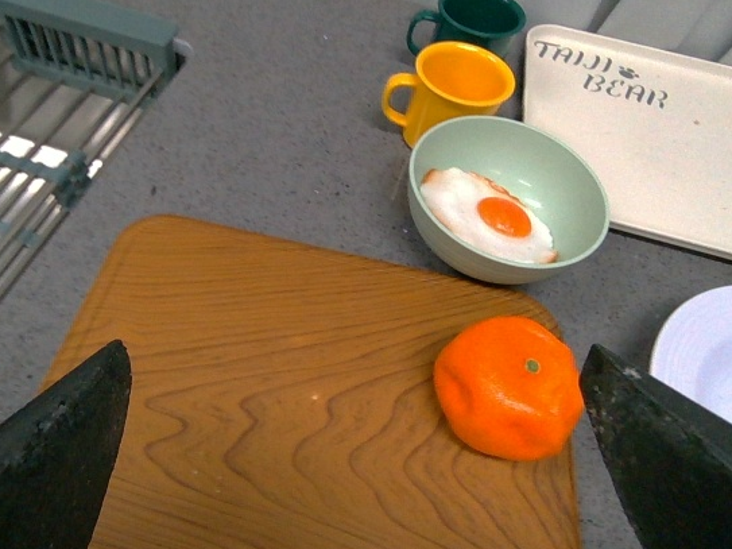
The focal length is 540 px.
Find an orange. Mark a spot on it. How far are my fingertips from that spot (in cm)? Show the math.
Where the fingertips would meet: pixel (355, 361), depth ≈ 10.2 cm
Orange: pixel (510, 397), depth ≈ 25.6 cm
Ahead = object depth - fingertip depth = 25.6 - 10.2 = 15.4 cm
Right of the fingertips ≈ 9.0 cm
Down from the fingertips ≈ 4.5 cm
Total distance = √(ahead² + right² + down²) = √(15.4² + 9.0² + 4.5²) = 18.4 cm
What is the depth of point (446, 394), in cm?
28.2
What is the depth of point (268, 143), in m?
0.44
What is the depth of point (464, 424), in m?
0.27
